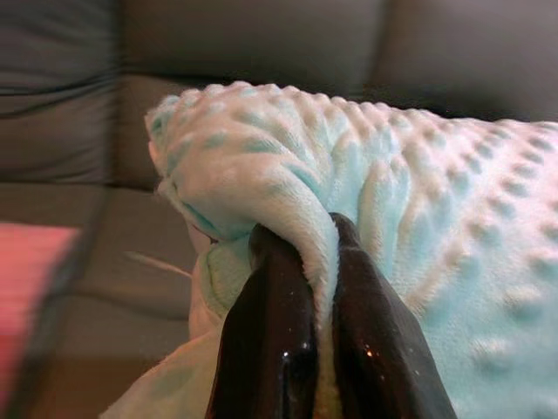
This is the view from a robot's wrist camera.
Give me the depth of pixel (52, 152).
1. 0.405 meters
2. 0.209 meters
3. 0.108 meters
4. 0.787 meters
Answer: 4. 0.787 meters
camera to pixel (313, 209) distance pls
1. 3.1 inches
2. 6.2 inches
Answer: 1. 3.1 inches
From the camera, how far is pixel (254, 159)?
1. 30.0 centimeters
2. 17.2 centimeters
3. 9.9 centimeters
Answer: 3. 9.9 centimeters
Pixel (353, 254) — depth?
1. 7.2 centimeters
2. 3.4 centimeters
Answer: 1. 7.2 centimeters
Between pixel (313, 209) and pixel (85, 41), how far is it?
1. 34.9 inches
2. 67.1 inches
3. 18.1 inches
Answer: 1. 34.9 inches
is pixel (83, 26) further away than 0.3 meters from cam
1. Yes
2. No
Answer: 1. Yes
